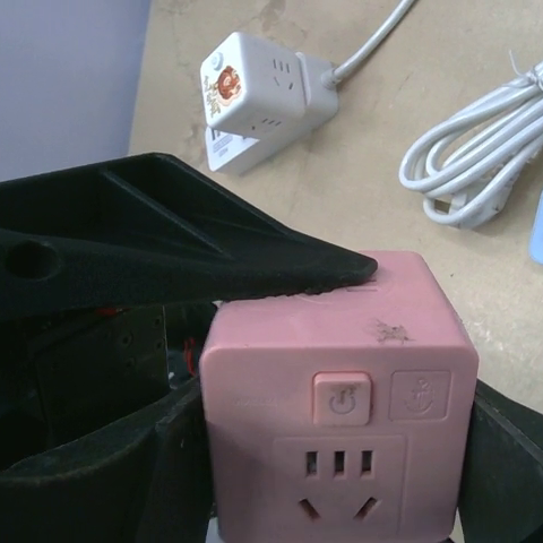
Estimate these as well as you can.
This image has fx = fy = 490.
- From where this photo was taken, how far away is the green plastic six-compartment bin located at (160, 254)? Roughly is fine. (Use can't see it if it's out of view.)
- can't see it
